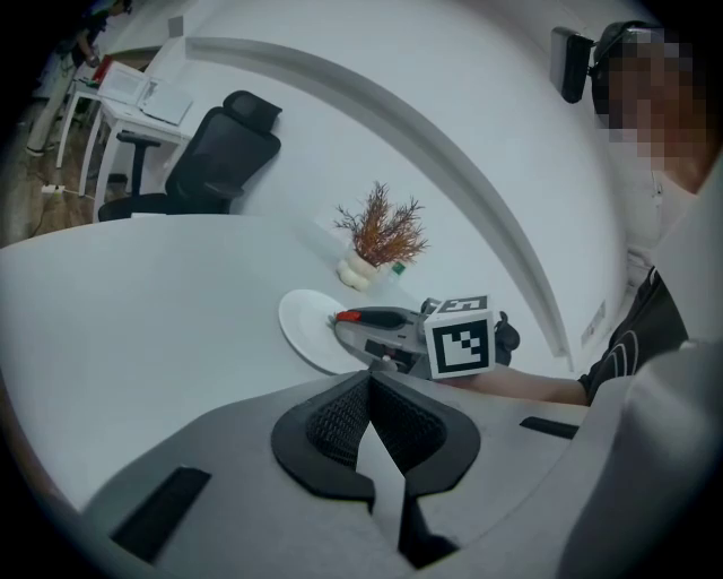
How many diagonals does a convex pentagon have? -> A convex pentagon has five diagonals.
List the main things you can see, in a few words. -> Plate, grippers, plant, table, chair, person
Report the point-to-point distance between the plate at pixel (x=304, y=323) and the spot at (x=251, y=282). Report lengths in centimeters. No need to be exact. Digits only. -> 9
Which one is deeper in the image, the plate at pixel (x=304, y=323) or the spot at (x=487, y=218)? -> spot at (x=487, y=218)
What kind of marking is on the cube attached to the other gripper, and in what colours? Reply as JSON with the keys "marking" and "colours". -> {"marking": "square fiducial tag pattern", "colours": ["black", "white"]}
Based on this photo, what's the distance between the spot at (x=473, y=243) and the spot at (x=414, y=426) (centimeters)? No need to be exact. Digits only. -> 108
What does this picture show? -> A wide-angle view from a gripper shows a person using another hand-held gripper over a plate on a white table, with a potted plant and an office chair beyond.
